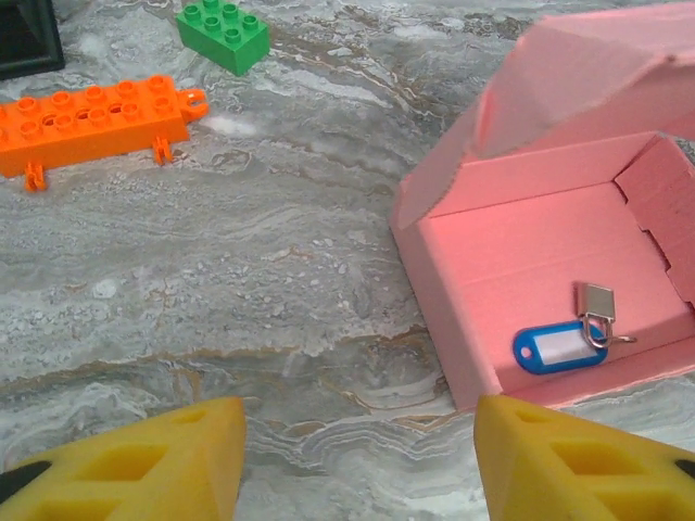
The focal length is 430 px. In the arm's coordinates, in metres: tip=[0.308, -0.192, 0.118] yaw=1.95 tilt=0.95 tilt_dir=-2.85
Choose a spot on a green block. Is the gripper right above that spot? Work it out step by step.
Green block: pixel (223, 33)
Spot straight below the gripper: (330, 456)
Gap right in the image ≈ -0.074 m
Gap up in the image ≈ 0.233 m
Image right, in the arm's axes = (cos(yaw), sin(yaw)) = (cos(1.95), sin(1.95)) = (-0.370, 0.929)
Image up, in the arm's axes = (-sin(yaw), cos(yaw)) = (-0.929, -0.370)
Move = gap right × image right + gap up × image up = -0.074 × (-0.370, 0.929) + 0.233 × (-0.929, -0.370) = (-0.189, -0.155) m
Target = tip + move = (0.308, -0.192) + (-0.189, -0.155) = (0.119, -0.347) m
Length of the move = √((-0.189)² + (-0.155)²) = 0.244 m
Lined up (within 0.02 m)? 0.244 ≥ 0.02, so no
